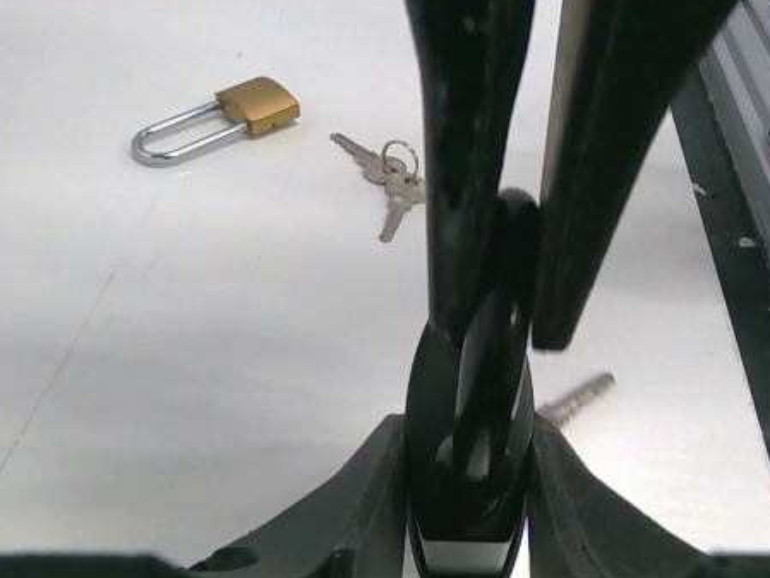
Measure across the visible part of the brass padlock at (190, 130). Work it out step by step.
Real size ≈ 7.4 cm
Opposite edges: (132, 152), (290, 95)
Size in the image = √((290 - 132)² + (152 - 95)²) = 168 px
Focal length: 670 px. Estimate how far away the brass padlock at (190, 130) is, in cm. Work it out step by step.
Distance = focal length · real size / size in the image = 670 · 7.4 / 168 = 29.5 cm
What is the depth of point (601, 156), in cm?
6.7
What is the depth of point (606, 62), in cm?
5.9
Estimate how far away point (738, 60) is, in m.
0.443
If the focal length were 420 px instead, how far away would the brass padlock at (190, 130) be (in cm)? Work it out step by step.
Distance = focal length · real size / size in the image = 420 · 7.4 / 168 = 18.5 cm
